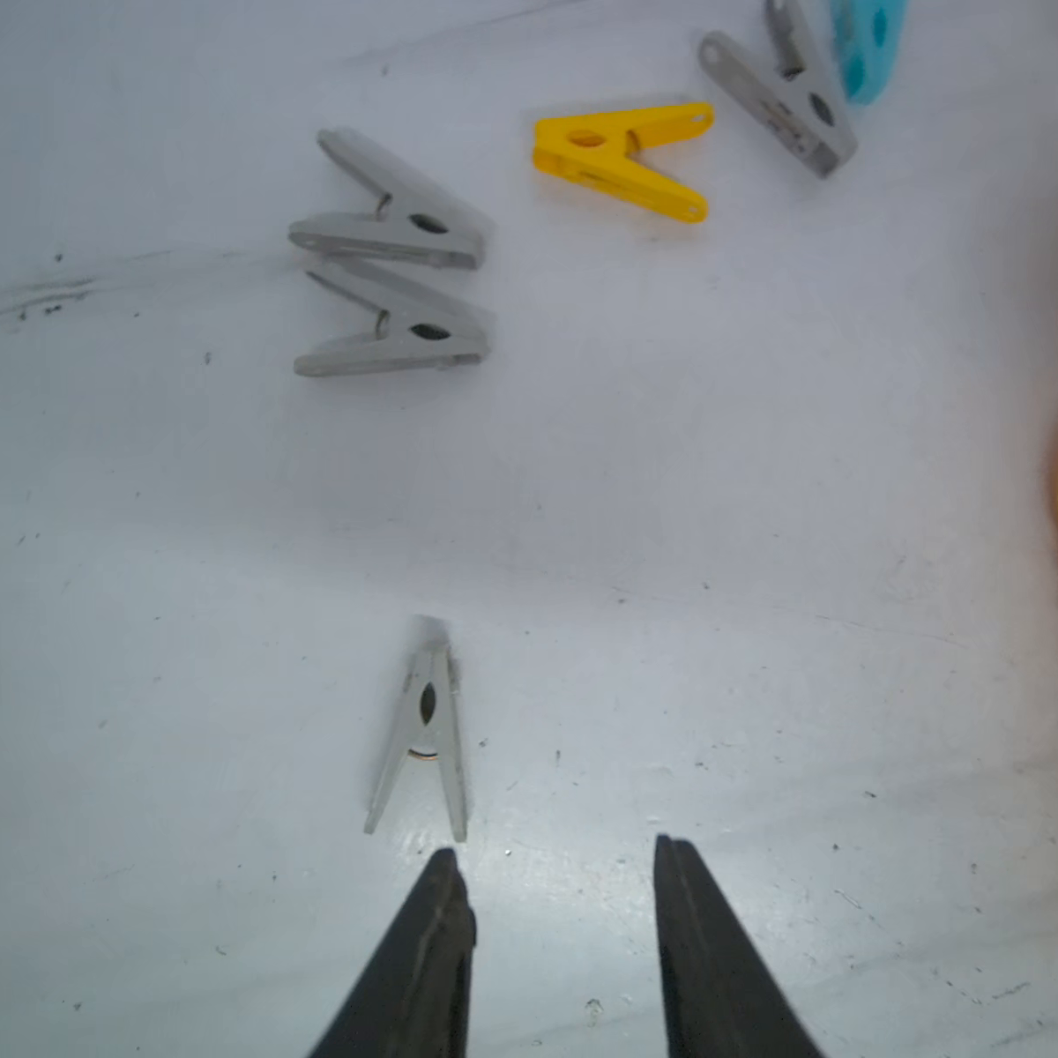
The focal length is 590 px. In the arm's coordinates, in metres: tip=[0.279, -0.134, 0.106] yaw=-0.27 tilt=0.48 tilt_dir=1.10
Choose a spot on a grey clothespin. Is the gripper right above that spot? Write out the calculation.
Grey clothespin: pixel (429, 725)
Going straight down, the gripper lands at: (512, 700)
Offset right in the image ≈ -0.026 m
Offset up in the image ≈ -0.006 m
Image right, in the arm's axes = (cos(yaw), sin(yaw)) = (cos(-0.27), sin(-0.27)) = (0.964, -0.267)
Image up, in the arm's axes = (-sin(yaw), cos(yaw)) = (0.267, 0.964)
Move = offset right × image right + offset up × image up = -0.026 × (0.964, -0.267) + (-0.006) × (0.267, 0.964) = (-0.027, 0.001) m
New position = tip + move = (0.279, -0.134) + (-0.027, 0.001) = (0.252, -0.133) m
Distance to move = √((-0.027)² + 0.001²) = 0.027 m
Lined up (within 0.02 m)? 0.027 ≥ 0.02, so no
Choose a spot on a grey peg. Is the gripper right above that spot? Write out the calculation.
Grey peg: pixel (781, 92)
Going straight down, the gripper lands at: (512, 700)
Offset right in the image ≈ 0.082 m
Offset up in the image ≈ 0.176 m
Image right, in the arm's axes = (cos(yaw), sin(yaw)) = (cos(-0.27), sin(-0.27)) = (0.964, -0.267)
Image up, in the arm's axes = (-sin(yaw), cos(yaw)) = (0.267, 0.964)
Move = offset right × image right + offset up × image up = 0.082 × (0.964, -0.267) + 0.176 × (0.267, 0.964) = (0.126, 0.148) m
New position = tip + move = (0.279, -0.134) + (0.126, 0.148) = (0.405, 0.014) m
Distance to move = √(0.126² + 0.148²) = 0.194 m
Lined up (within 0.02 m)? 0.194 ≥ 0.02, so no
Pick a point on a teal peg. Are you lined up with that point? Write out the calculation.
Teal peg: pixel (864, 46)
Going straight down, the gripper lands at: (512, 700)
Offset right in the image ≈ 0.108 m
Offset up in the image ≈ 0.191 m
Image right, in the arm's axes = (cos(yaw), sin(yaw)) = (cos(-0.27), sin(-0.27)) = (0.964, -0.267)
Image up, in the arm's axes = (-sin(yaw), cos(yaw)) = (0.267, 0.964)
Move = offset right × image right + offset up × image up = 0.108 × (0.964, -0.267) + 0.191 × (0.267, 0.964) = (0.155, 0.155) m
New position = tip + move = (0.279, -0.134) + (0.155, 0.155) = (0.434, 0.021) m
Distance to move = √(0.155² + 0.155²) = 0.219 m
Lined up (within 0.02 m)? 0.219 ≥ 0.02, so no
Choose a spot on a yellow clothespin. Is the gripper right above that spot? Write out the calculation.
Yellow clothespin: pixel (626, 159)
Going straight down, the gripper lands at: (512, 700)
Offset right in the image ≈ 0.033 m
Offset up in the image ≈ 0.153 m
Image right, in the arm's axes = (cos(yaw), sin(yaw)) = (cos(-0.27), sin(-0.27)) = (0.964, -0.267)
Image up, in the arm's axes = (-sin(yaw), cos(yaw)) = (0.267, 0.964)
Move = offset right × image right + offset up × image up = 0.033 × (0.964, -0.267) + 0.153 × (0.267, 0.964) = (0.073, 0.139) m
New position = tip + move = (0.279, -0.134) + (0.073, 0.139) = (0.352, 0.005) m
Distance to move = √(0.073² + 0.139²) = 0.157 m
Lined up (within 0.02 m)? 0.157 ≥ 0.02, so no
